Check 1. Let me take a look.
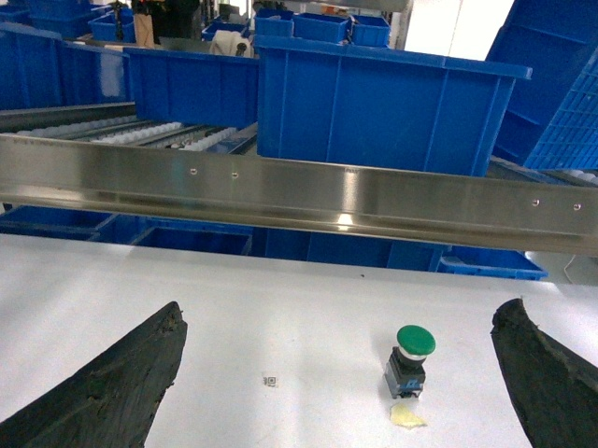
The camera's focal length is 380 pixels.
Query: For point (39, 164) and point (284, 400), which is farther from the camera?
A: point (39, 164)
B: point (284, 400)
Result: A
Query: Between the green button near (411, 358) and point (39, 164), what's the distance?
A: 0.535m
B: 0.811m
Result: A
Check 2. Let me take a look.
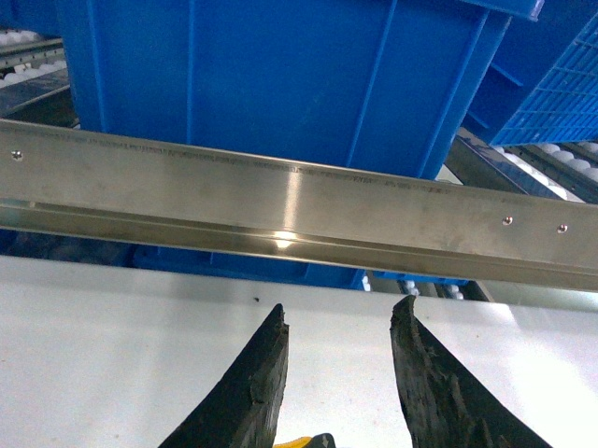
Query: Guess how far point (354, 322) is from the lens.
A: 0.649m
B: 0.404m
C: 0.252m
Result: B
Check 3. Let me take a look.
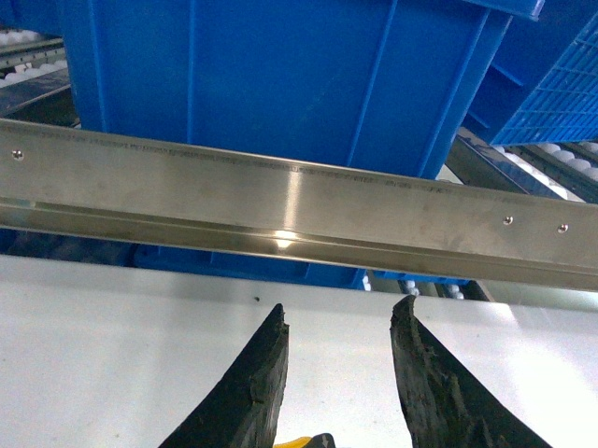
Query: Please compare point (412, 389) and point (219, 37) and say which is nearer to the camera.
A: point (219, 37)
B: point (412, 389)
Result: B
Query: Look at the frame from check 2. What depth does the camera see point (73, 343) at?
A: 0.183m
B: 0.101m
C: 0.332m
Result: C
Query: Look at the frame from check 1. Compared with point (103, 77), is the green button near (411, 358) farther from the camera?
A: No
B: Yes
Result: A
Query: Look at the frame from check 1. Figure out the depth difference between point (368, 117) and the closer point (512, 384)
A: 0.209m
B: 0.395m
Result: B
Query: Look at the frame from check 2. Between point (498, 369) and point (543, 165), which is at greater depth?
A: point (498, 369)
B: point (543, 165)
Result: B
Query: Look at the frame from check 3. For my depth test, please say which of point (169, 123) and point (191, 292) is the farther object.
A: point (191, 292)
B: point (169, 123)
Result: A
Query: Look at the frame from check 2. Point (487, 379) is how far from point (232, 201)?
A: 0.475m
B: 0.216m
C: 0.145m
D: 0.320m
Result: D
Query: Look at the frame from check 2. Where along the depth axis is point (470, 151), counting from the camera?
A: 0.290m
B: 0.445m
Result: B
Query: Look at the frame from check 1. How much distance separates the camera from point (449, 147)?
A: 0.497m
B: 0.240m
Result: A
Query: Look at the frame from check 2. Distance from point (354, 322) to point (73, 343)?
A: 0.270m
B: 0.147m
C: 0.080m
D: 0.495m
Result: A
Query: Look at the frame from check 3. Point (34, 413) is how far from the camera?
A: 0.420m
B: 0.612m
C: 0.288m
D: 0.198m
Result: C
